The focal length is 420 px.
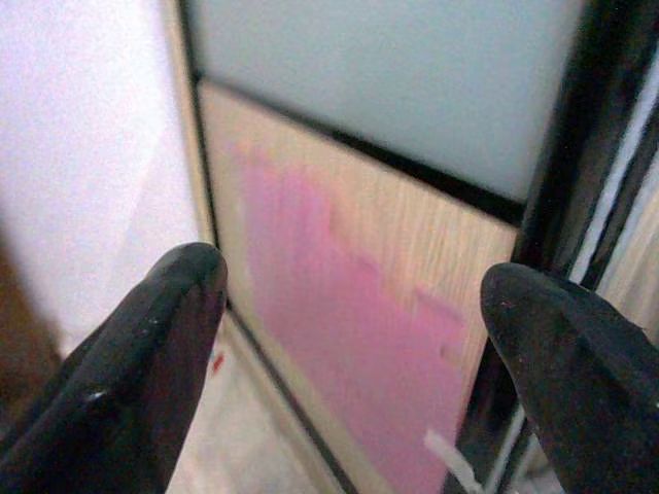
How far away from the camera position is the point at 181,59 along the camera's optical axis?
82.7 cm

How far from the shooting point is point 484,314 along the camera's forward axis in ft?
0.338

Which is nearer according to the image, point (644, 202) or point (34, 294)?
point (644, 202)

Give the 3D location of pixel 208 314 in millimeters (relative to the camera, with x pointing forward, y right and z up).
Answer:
(86, -25, -14)

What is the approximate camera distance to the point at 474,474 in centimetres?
39.1

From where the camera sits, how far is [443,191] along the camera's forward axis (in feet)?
1.078

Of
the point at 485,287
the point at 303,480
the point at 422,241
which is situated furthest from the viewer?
the point at 303,480

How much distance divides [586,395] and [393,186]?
0.321 meters

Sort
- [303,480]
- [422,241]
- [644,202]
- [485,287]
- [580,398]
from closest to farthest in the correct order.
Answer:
[580,398]
[485,287]
[644,202]
[422,241]
[303,480]

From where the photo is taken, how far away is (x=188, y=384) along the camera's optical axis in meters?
0.077

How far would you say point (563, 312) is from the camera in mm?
72

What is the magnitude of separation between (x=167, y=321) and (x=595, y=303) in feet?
0.245

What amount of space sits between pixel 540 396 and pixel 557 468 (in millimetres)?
12

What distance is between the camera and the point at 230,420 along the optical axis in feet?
2.939

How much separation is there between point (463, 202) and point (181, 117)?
75.5 centimetres

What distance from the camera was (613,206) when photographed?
238 mm

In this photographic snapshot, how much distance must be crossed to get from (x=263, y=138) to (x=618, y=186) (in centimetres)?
46.6

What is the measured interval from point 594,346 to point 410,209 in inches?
12.00

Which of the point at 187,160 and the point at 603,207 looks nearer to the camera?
the point at 603,207

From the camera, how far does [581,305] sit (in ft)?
0.244

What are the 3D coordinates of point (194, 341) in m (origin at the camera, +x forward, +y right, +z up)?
(0.078, -0.026, -0.018)

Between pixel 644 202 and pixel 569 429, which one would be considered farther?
pixel 644 202

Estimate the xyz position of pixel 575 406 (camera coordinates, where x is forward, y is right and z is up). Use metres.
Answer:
(0.068, 0.040, -0.026)
